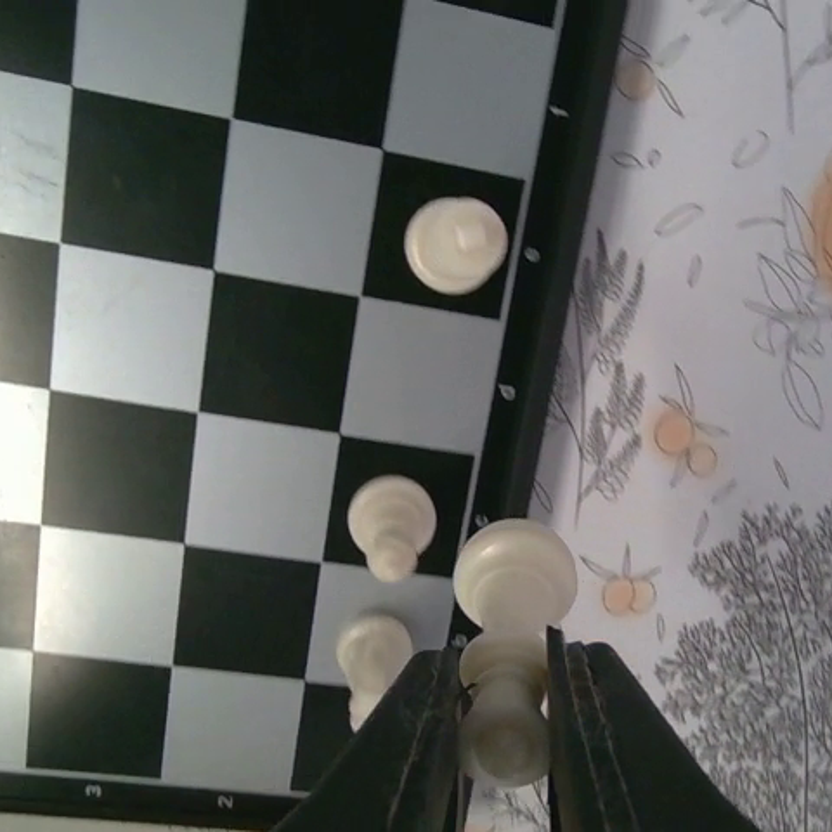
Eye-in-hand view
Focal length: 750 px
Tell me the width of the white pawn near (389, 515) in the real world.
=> 2.0 cm
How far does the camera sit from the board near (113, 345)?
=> 16.1 cm
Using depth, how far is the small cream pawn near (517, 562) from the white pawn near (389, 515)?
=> 6.0 cm
